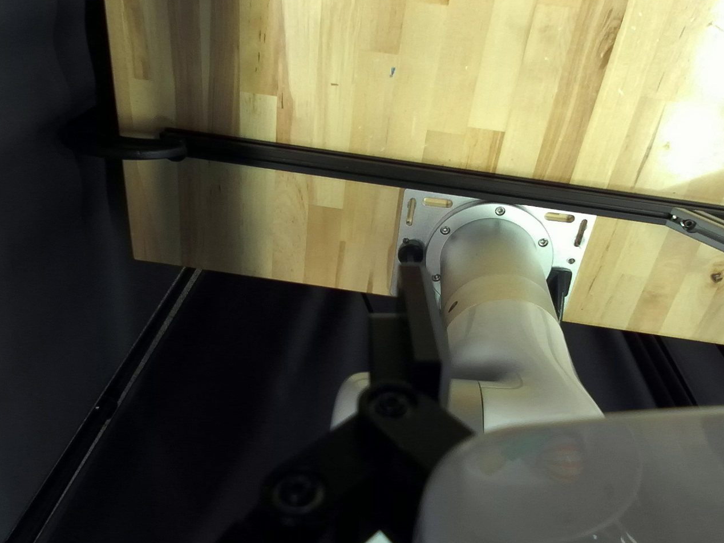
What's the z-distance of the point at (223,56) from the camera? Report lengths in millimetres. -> 549 millimetres.
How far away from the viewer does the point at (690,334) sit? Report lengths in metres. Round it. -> The camera is 0.66 metres from the point at (690,334).
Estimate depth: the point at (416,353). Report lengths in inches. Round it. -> Somewhere near 4 inches.
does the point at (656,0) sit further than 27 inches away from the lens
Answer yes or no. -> no
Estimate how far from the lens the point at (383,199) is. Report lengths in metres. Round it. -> Its depth is about 0.61 metres.
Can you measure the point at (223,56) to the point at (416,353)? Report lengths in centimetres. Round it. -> I'd say 51 centimetres.
